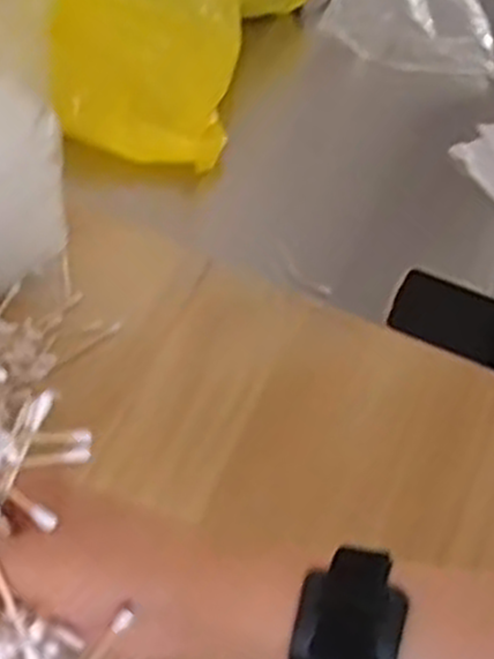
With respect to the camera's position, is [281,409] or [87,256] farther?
[87,256]

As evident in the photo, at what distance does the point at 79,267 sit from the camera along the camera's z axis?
0.634m

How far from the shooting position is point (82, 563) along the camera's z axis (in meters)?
0.313

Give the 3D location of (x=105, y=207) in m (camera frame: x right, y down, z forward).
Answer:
(-0.121, -0.105, 0.779)

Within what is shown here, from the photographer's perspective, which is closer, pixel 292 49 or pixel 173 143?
pixel 173 143

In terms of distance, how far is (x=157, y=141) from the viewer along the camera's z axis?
2.595ft

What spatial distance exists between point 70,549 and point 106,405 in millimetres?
271

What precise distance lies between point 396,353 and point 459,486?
0.342 feet

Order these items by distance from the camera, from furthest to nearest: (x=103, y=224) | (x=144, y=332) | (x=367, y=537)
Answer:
(x=103, y=224) → (x=144, y=332) → (x=367, y=537)

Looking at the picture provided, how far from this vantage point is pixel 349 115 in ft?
3.200

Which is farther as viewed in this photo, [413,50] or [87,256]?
[413,50]

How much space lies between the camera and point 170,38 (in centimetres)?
82.8

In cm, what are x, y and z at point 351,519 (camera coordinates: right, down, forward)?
(6.5, 11.8, 55.2)

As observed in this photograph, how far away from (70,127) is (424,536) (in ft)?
1.538

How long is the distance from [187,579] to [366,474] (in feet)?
0.873

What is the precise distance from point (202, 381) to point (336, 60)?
0.503m

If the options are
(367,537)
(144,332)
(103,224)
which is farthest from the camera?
(103,224)

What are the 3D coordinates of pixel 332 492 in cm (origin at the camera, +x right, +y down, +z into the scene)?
(5.4, 10.2, 55.9)

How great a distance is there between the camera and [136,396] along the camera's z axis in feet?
1.919

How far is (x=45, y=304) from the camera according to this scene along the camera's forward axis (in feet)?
2.008

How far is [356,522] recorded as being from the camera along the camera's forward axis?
0.551 metres

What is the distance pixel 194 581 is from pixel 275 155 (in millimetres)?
738

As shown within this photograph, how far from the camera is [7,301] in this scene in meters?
0.600
